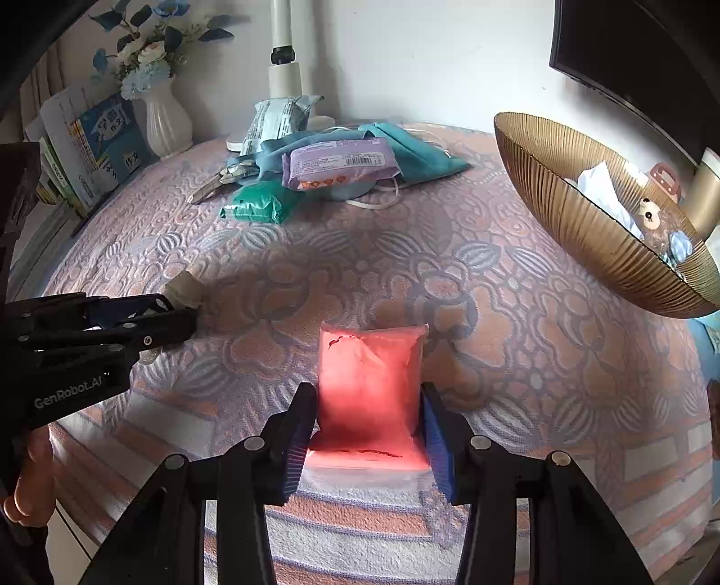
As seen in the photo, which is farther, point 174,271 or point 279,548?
point 174,271

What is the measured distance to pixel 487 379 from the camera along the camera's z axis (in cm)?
12.5

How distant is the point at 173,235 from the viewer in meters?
0.202

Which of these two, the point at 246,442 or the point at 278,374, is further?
the point at 278,374

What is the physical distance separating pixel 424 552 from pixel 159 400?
0.154m

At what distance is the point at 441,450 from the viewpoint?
78 millimetres

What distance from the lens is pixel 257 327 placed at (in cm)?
14.6

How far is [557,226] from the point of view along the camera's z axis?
133 mm

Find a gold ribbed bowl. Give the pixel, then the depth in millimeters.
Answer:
(576, 216), 110 millimeters

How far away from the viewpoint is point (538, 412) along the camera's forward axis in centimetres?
11.2

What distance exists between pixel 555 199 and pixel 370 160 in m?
0.126

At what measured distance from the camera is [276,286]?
0.162 meters

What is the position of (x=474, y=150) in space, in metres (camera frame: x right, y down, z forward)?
(0.131, -0.198, 0.264)

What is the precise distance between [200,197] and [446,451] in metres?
0.277

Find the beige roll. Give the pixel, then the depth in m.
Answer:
[182, 288], 0.145 m

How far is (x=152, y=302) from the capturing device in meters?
0.129

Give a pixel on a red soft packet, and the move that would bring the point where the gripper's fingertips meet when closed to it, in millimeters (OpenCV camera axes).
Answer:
[367, 383], offset (1, -12, -26)

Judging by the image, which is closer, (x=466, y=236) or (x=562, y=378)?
(x=562, y=378)

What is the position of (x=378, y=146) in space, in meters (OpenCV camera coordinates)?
(0.012, -0.131, 0.181)

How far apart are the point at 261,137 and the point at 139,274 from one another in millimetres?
190
